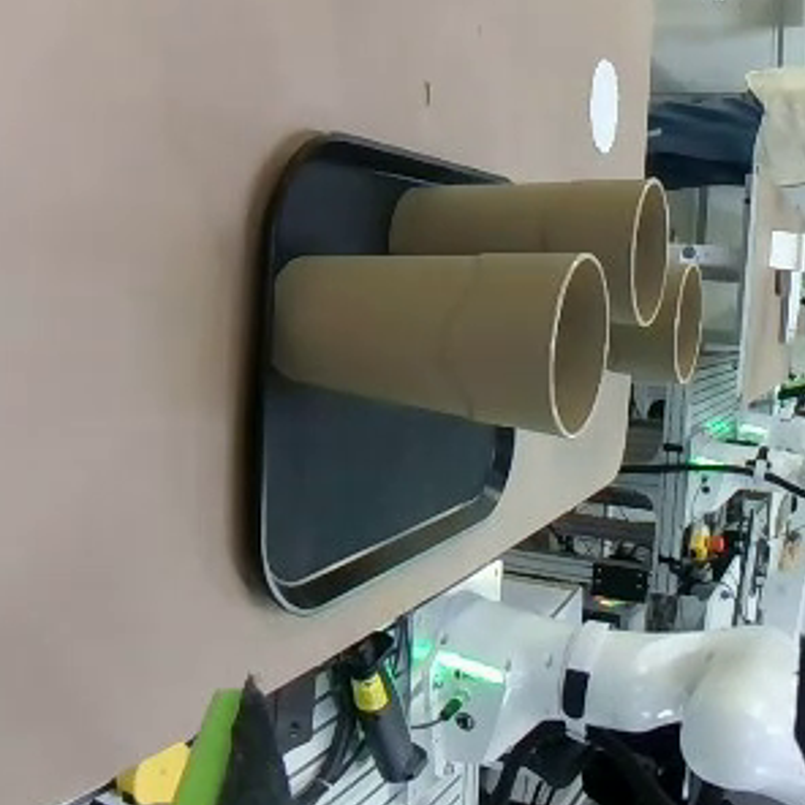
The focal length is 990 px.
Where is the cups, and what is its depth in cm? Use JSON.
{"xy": [455, 357], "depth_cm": 43.7}
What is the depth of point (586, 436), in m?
1.03
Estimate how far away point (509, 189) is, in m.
0.58
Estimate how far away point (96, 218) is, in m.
0.37
